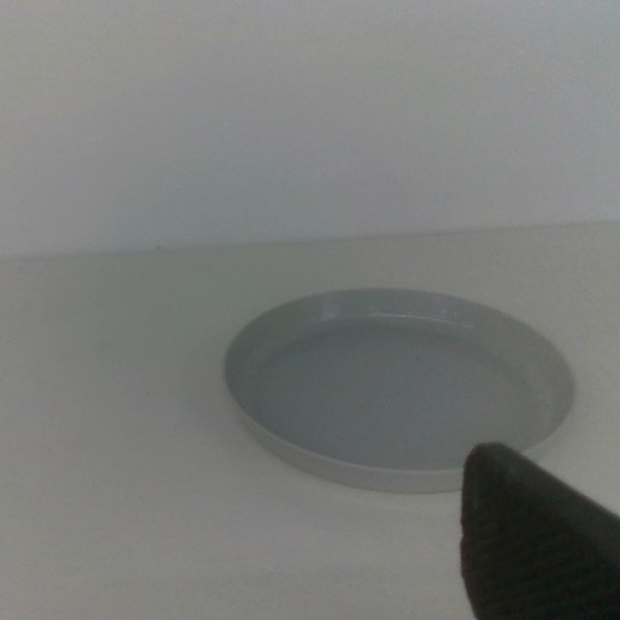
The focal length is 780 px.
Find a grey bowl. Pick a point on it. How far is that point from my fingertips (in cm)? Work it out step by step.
Where the fingertips would meet: at (239, 501), depth ≈ 11.9 cm
Grey bowl: at (384, 378), depth ≈ 45.3 cm
Ahead = object depth - fingertip depth = 45.3 - 11.9 = 33.4 cm
Right of the fingertips ≈ 9.5 cm
Down from the fingertips ≈ 0.9 cm
Total distance = √(ahead² + right² + down²) = √(33.4² + 9.5² + 0.9²) = 34.7 cm
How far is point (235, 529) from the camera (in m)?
0.35
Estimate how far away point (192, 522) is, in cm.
35.8
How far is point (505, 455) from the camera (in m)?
0.11
